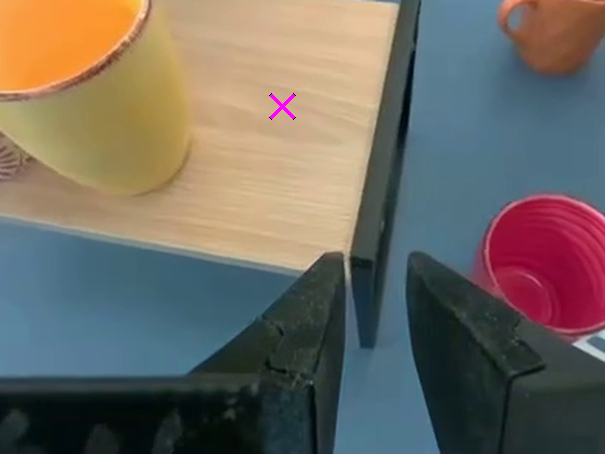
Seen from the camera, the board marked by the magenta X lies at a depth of 30 centimetres.
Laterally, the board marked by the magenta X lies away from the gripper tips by 4 centimetres to the left.
